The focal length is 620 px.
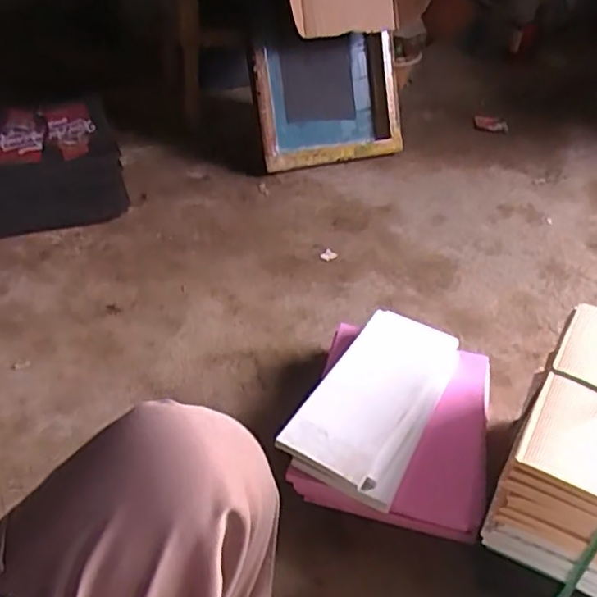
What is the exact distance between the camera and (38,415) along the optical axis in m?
0.891

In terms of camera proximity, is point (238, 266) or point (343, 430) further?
point (238, 266)

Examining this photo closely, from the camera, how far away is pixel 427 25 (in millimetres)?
2084

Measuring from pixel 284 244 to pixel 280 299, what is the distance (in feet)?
0.512

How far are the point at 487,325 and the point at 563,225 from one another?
43.2 centimetres

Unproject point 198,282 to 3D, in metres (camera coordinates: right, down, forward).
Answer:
(-0.180, -0.029, 1.107)

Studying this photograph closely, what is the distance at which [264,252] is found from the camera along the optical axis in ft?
3.825

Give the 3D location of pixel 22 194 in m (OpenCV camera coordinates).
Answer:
(-0.520, -0.195, 1.162)

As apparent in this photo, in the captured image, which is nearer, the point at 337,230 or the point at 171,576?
the point at 171,576

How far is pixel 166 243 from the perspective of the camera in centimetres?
118.9

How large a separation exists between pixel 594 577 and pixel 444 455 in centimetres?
20.2

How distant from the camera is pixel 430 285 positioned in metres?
1.167

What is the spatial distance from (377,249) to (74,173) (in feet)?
1.987

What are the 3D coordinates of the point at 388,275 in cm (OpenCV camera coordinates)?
(17.1, -4.4, 117.2)

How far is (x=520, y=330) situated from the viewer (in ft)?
3.542

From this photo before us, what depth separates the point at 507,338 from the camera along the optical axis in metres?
1.063

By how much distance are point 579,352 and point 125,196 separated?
0.881 meters

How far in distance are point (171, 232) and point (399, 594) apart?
78.2 cm

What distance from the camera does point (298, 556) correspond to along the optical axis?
28.94 inches

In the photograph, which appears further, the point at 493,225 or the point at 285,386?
the point at 493,225

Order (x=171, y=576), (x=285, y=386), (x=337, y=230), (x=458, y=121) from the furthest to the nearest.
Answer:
(x=458, y=121) → (x=337, y=230) → (x=285, y=386) → (x=171, y=576)

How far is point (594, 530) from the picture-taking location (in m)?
0.572

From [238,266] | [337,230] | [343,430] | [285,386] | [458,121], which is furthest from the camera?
[458,121]
